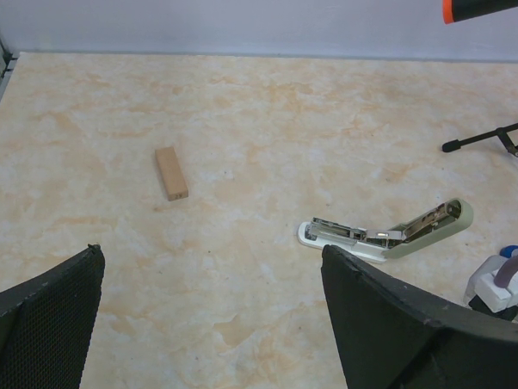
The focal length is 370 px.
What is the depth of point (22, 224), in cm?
43.6
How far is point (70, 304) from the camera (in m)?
0.111
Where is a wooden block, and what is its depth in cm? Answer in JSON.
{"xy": [175, 185], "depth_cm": 46.0}
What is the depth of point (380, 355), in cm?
9.8
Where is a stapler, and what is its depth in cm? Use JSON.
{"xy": [375, 245], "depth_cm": 41.1}
